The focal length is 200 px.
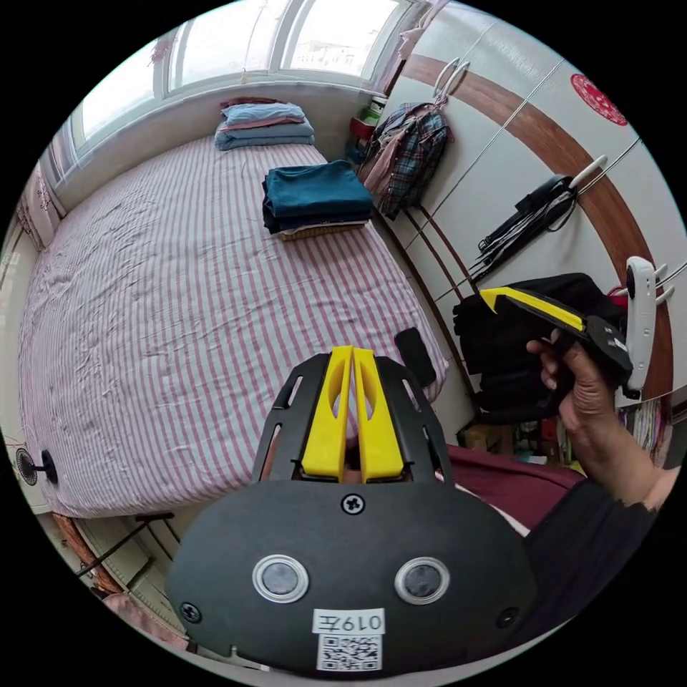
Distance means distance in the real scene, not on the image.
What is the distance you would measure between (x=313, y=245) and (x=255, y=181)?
48.5 centimetres

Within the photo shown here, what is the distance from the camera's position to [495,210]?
737mm

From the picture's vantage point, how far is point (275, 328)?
499 millimetres

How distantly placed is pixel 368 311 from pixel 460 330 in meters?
0.762

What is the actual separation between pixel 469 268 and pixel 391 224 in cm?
72.1

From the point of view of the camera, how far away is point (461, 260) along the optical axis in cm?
106.3

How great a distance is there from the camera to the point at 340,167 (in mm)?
529

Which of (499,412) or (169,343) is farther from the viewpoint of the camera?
(499,412)

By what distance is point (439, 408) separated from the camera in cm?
125.9

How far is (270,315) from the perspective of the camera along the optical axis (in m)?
0.507

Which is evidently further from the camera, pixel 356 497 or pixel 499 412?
pixel 499 412

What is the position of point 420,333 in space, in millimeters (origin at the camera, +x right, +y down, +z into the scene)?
(227, -48, 603)

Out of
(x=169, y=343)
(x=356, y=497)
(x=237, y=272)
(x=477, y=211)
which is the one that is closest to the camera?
(x=356, y=497)

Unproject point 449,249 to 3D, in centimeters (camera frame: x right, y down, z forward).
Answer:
(64.6, -63.7, 109.7)

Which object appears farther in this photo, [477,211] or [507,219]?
[477,211]

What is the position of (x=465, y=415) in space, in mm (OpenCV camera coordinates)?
(883, 497, 1309)

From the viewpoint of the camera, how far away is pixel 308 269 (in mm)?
574

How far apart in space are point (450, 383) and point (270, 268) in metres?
1.347

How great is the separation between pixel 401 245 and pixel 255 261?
4.075 ft

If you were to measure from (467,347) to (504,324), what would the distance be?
9.81 inches

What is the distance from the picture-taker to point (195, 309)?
0.456 meters

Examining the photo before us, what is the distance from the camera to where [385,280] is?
0.621 meters

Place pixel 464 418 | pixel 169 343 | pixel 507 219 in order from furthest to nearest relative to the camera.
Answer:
pixel 464 418
pixel 507 219
pixel 169 343
